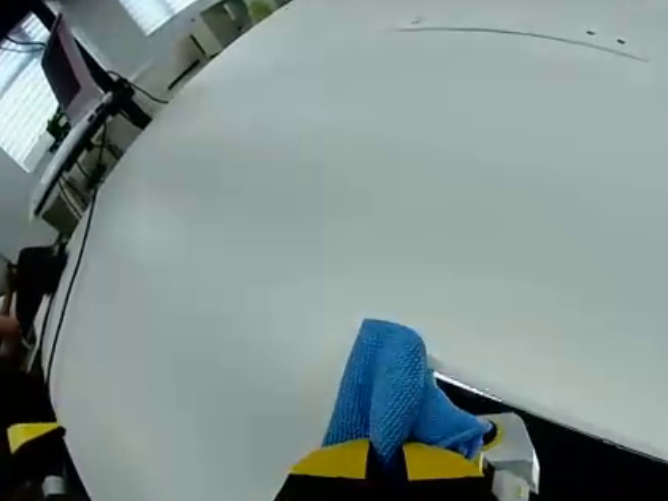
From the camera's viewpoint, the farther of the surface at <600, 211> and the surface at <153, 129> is the surface at <153, 129>.
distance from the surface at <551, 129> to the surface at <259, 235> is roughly 9 inches
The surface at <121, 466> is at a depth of 7 inches.
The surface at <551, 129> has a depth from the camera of 7 inches.
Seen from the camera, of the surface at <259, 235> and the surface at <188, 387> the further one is the surface at <259, 235>.
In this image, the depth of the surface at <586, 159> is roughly 6 inches.
